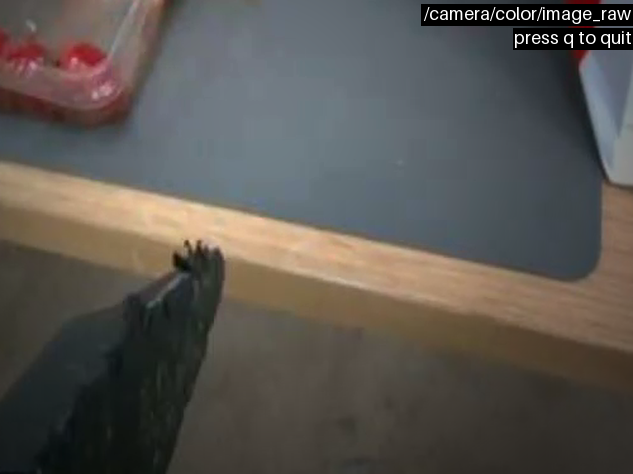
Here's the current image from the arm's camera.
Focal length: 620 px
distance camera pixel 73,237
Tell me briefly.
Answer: Depth: 30.9 cm.
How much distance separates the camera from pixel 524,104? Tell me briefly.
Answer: Estimated at 30.3 cm.
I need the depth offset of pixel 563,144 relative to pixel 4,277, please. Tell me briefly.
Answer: My estimate is -103.8 cm.
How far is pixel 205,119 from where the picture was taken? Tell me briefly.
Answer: 32.3 cm.
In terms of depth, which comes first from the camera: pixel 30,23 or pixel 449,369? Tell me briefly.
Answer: Pixel 30,23 is closer.
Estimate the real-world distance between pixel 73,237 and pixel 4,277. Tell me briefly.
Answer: About 112.4 cm, straight-line.
